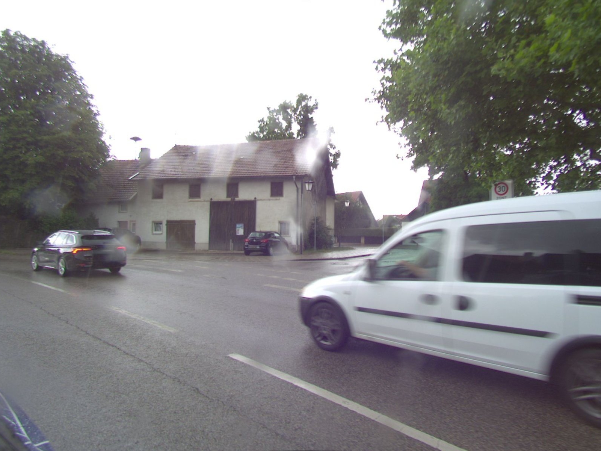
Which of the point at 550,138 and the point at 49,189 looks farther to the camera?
the point at 49,189

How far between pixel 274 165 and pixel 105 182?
15.7 metres

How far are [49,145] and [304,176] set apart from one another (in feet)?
54.9

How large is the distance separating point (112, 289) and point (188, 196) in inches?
771

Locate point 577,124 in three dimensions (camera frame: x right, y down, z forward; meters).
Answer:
(6.92, -2.45, 9.23)

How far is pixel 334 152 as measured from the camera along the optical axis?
40757 mm

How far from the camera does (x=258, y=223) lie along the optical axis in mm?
26935

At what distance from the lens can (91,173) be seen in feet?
94.4

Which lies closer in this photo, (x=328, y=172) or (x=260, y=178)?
(x=260, y=178)

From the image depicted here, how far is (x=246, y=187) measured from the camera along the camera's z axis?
1072 inches

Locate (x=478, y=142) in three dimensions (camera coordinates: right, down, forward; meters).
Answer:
(5.07, -2.31, 10.58)

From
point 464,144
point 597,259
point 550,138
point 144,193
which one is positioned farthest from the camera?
point 144,193

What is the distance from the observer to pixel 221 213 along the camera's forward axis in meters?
27.6

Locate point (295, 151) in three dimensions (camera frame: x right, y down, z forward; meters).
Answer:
(-0.41, -5.71, 29.76)

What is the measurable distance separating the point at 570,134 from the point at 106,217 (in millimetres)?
30491

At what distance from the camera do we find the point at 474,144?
10.4m

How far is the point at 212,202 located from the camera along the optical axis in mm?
27865

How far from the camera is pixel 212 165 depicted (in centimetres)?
2956

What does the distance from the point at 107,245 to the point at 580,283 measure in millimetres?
11592

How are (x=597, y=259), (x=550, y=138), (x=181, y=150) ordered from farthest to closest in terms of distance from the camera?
(x=181, y=150), (x=550, y=138), (x=597, y=259)

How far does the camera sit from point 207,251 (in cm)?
2787

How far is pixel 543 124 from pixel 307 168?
61.5 feet

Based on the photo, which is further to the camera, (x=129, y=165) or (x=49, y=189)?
(x=129, y=165)
